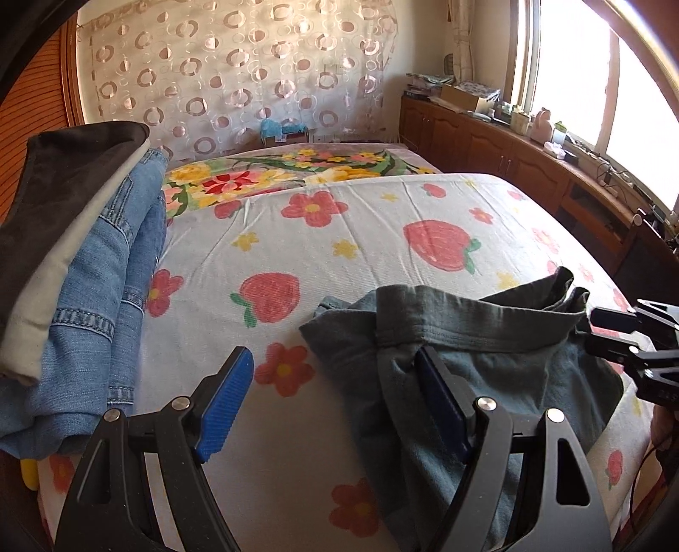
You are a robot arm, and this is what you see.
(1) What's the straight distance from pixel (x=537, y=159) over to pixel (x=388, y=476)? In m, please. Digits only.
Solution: 1.456
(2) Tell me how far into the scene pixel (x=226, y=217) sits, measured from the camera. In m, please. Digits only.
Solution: 0.259
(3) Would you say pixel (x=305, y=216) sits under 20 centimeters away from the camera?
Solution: no
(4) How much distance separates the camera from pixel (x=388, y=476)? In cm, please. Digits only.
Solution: 10.1
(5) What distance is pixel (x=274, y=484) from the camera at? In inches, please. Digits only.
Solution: 4.2
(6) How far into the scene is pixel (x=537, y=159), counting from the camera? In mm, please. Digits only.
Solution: 899
